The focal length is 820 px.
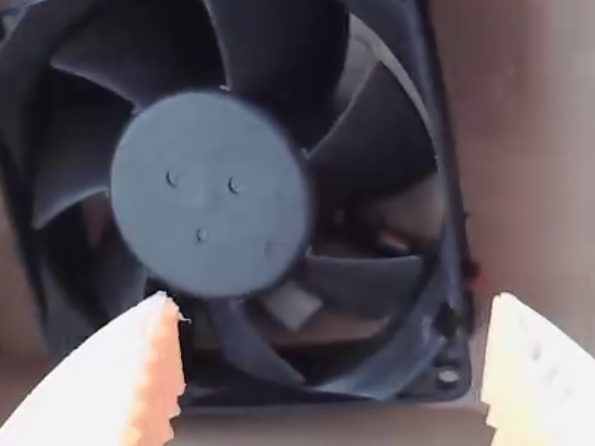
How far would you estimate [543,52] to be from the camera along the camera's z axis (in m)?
0.165

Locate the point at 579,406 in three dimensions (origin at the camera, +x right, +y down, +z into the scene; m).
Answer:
(0.039, 0.026, 0.107)

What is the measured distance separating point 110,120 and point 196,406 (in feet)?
0.226

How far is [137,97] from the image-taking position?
0.159 meters

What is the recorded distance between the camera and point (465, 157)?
176 mm

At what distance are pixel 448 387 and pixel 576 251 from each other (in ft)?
0.143

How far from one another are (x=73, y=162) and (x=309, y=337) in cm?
6.3

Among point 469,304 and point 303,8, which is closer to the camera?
point 303,8

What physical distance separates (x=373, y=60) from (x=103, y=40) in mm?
54

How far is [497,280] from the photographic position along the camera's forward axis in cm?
18.4

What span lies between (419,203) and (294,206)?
0.026 meters

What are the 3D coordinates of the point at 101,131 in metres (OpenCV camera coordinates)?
(-0.040, -0.019, 0.163)

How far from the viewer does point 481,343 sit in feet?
0.622

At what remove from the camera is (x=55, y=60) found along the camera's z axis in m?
0.159

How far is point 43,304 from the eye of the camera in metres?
0.179

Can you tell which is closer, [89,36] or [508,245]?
[89,36]

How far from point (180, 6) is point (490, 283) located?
0.093m

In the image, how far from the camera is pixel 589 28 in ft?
0.527

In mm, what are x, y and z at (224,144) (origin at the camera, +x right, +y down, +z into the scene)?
(-14, -15, 154)

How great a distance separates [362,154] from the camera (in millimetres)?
155
